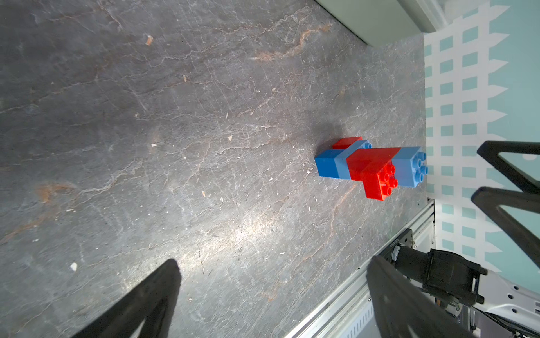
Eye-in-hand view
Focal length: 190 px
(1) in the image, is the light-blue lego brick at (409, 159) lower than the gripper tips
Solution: no
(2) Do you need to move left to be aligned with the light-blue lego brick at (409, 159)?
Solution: no
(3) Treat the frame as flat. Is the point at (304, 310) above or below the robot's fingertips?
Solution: below
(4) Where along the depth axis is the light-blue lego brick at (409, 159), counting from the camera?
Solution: 20.8 centimetres
